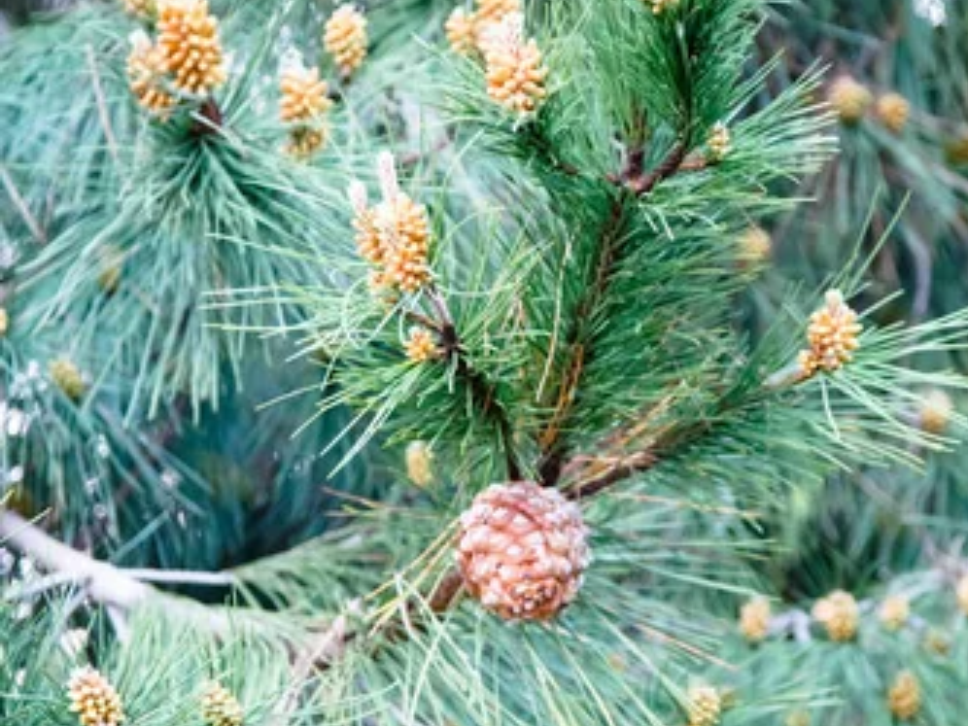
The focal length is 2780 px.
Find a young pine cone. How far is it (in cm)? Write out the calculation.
Position in the image: (523, 552)
Endpoints: (508, 482), (537, 619)
Span in the image = sqrt((537 - 508)**2 + (619 - 482)**2) = 140 px
Real span ~ 5.1 cm
Distance = focal length * real span / span in the image = 2780 * 5.1 / 140 = 101.3 cm
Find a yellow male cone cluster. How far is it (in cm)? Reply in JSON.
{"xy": [500, 42], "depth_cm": 95.7}
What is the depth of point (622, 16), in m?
0.96
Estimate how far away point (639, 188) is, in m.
0.99
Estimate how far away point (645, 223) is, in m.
1.00
